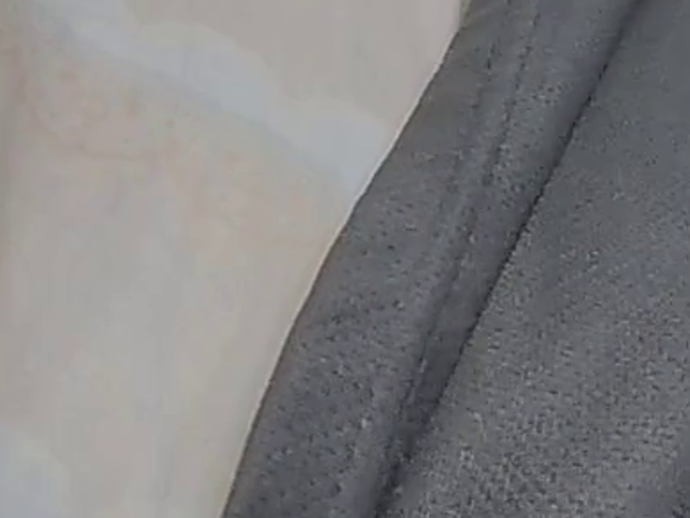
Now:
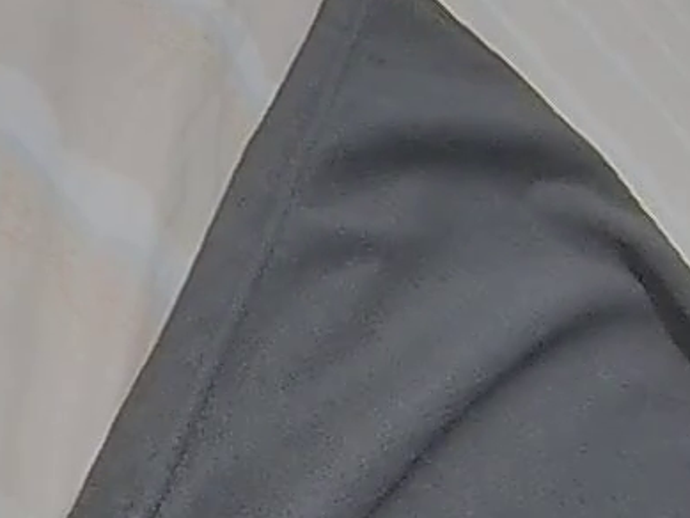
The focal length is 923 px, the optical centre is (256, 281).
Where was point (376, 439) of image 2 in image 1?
out of view
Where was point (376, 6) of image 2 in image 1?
out of view
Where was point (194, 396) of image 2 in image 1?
out of view
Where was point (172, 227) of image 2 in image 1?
out of view
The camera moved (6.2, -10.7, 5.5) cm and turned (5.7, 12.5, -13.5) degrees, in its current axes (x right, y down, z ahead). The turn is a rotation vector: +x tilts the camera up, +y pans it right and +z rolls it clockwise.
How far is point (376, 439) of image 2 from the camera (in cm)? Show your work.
Same point in image 1: out of view, so can't triangulate
Estimated depth ≈ 21.6 cm
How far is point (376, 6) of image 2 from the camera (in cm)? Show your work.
Same point in image 1: out of view, so can't triangulate
Estimated depth ≈ 30.6 cm
